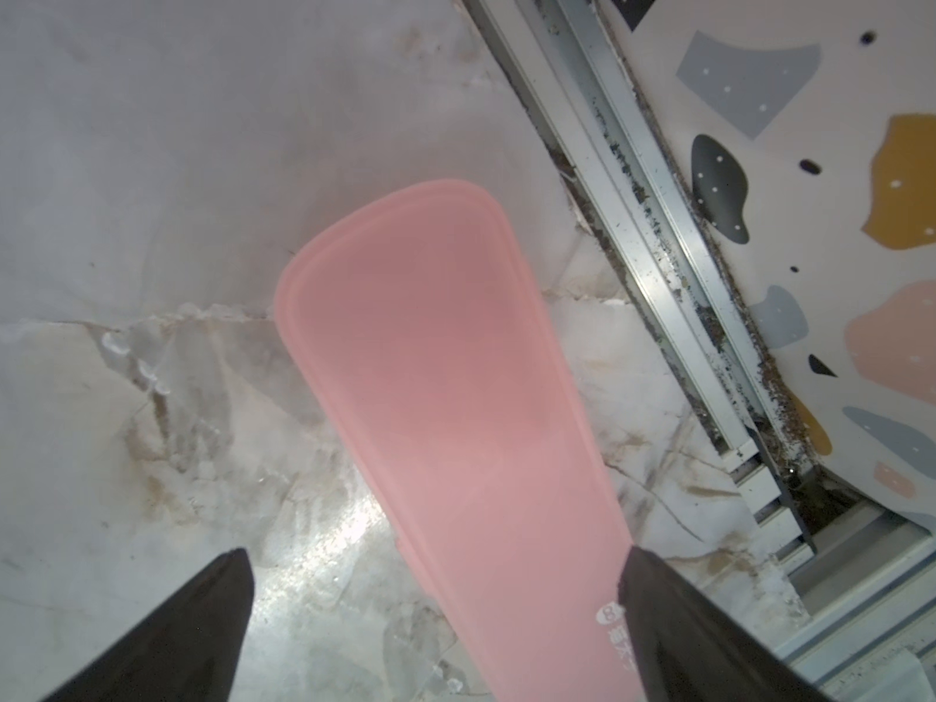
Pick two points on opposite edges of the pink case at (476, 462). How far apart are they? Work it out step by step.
Physical size ~ 7.3 cm
Edge pixels: (381, 506), (584, 414)
Size in the image = sqrt((584 - 381)**2 + (506 - 414)**2) = 223 px
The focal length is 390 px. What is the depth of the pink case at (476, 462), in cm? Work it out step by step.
Depth = focal length * physical size / size in the image = 390 * 7.3 / 223 = 12.8 cm
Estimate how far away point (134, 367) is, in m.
0.128
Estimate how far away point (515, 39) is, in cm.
12.3
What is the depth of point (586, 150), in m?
0.141
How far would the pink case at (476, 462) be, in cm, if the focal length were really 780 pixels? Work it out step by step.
Depth = focal length * physical size / size in the image = 780 * 7.3 / 223 = 25.5 cm
